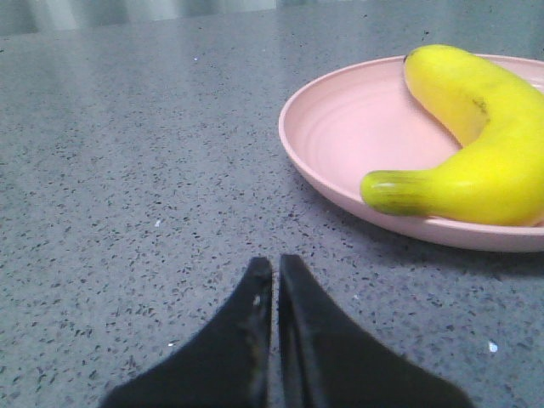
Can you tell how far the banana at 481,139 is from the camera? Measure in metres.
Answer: 0.181
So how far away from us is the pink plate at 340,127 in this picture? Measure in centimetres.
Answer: 27.8
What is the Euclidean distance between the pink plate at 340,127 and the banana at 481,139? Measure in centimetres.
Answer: 10.9
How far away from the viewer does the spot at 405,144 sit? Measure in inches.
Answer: 10.3
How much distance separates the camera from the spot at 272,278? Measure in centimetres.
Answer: 9.7
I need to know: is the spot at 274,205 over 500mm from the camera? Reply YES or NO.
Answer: NO
